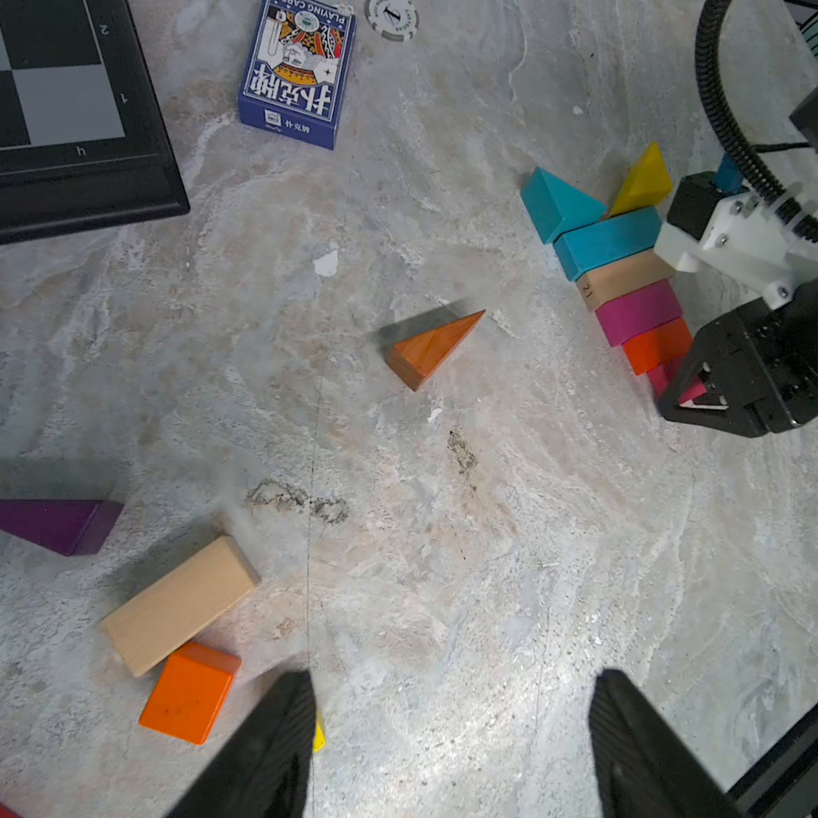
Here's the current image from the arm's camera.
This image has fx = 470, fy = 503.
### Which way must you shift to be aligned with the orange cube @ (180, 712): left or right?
My answer: left.

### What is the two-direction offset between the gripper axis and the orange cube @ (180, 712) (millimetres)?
It's 117 mm to the left and 110 mm down.

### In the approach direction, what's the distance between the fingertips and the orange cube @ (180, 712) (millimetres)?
Around 68 mm to go.

